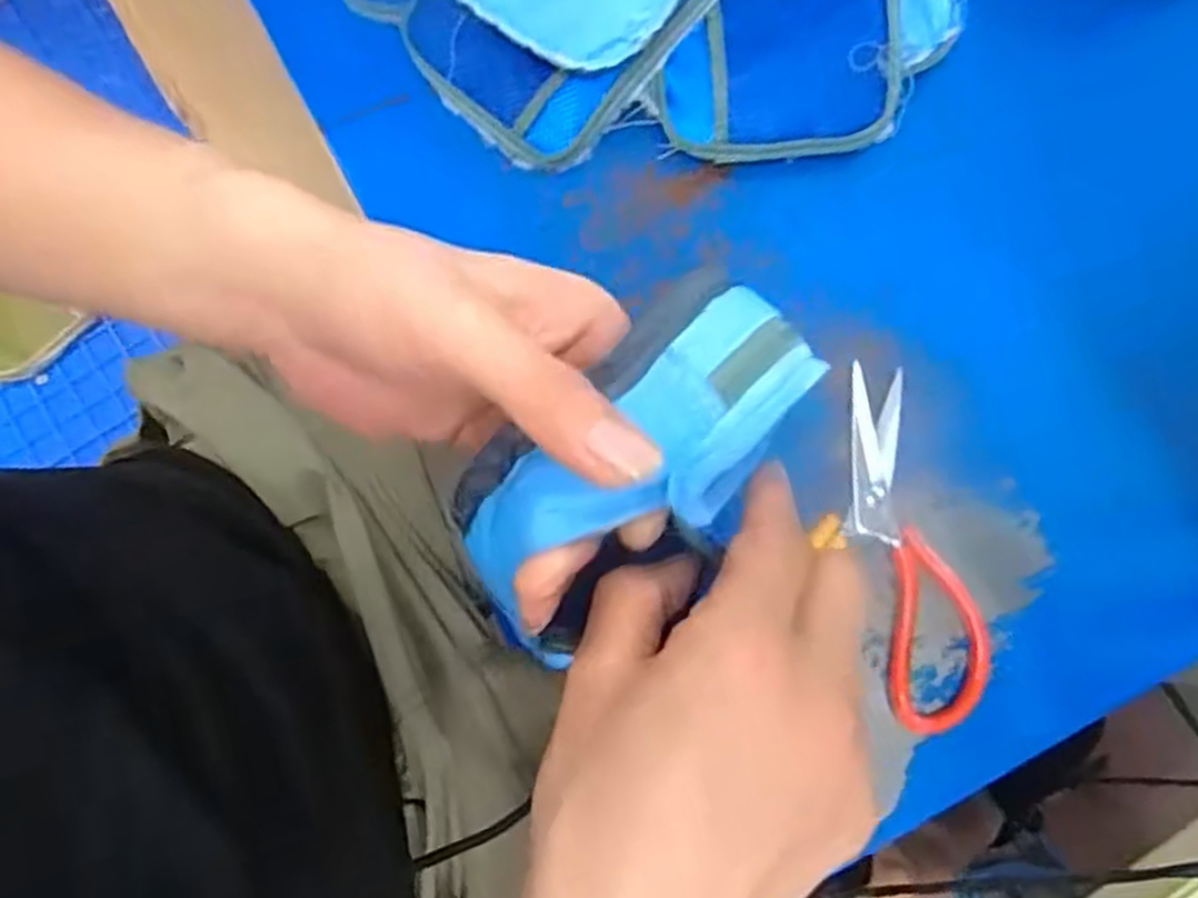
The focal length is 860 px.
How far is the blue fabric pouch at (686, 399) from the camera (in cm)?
26.6
